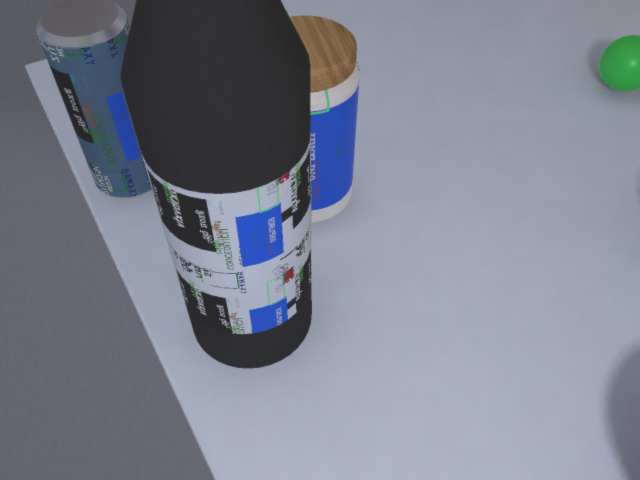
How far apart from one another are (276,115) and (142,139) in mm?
58

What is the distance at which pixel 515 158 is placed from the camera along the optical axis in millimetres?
486

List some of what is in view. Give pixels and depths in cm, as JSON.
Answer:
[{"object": "can", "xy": [96, 89], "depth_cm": 37.6}]

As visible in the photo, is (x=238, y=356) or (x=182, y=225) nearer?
(x=182, y=225)

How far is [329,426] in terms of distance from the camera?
34.3 centimetres

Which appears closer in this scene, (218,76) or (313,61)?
(218,76)

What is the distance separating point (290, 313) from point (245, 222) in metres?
0.089

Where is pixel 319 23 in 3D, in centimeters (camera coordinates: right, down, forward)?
(0.0, -13.2, 37.2)

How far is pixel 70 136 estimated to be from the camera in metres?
0.499

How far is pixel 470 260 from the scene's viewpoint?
420mm

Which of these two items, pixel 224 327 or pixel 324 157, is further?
pixel 324 157

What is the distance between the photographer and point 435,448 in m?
0.336

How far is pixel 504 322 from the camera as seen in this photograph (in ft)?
1.272

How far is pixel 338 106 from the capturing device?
362 mm

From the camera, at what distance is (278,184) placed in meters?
0.259

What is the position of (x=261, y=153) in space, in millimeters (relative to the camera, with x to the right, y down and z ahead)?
(-23, -34, 240)

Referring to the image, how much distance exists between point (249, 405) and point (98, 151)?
0.659 ft

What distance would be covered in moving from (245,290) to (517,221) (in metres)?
0.231
